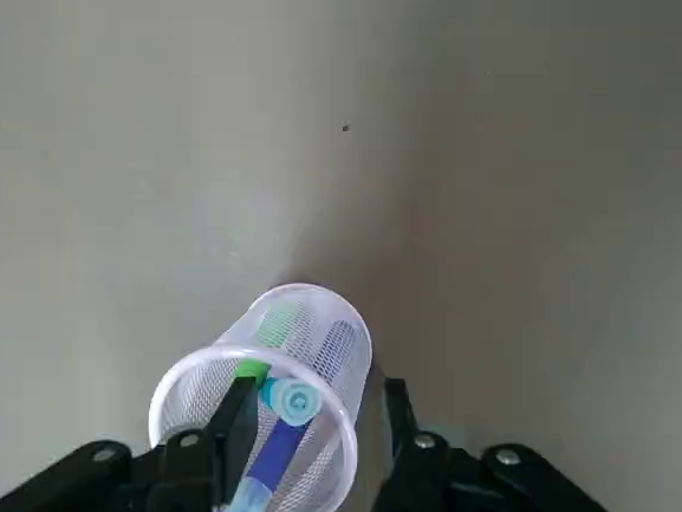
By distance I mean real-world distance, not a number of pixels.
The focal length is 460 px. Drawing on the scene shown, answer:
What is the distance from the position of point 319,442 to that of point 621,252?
0.604 ft

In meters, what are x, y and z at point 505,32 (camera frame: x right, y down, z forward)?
(0.081, -0.110, 0.222)

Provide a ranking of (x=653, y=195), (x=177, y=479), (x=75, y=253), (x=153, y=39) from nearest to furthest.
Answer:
1. (x=177, y=479)
2. (x=653, y=195)
3. (x=153, y=39)
4. (x=75, y=253)

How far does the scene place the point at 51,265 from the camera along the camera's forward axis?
0.983ft

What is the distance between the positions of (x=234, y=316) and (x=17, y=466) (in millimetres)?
227

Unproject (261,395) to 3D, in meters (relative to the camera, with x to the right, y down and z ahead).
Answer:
(-0.036, 0.063, 0.209)

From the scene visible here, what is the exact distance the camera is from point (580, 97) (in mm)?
223

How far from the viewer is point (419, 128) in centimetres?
24.0

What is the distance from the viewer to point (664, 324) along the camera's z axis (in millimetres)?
244

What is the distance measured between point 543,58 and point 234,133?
165 millimetres

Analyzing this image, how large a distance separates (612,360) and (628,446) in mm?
56

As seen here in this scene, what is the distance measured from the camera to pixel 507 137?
0.767 ft

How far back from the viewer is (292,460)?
0.224 m

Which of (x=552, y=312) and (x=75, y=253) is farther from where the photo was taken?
(x=75, y=253)

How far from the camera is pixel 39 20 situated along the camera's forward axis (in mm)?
259

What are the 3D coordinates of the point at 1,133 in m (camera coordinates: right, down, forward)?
(-0.209, -0.076, 0.281)

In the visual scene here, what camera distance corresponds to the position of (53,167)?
11.08 inches

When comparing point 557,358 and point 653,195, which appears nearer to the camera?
point 653,195

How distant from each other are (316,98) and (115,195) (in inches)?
5.42

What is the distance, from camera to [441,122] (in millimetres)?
237

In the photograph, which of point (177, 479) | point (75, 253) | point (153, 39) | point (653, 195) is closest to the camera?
point (177, 479)

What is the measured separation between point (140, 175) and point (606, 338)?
0.284 meters

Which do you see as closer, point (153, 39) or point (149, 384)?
point (153, 39)
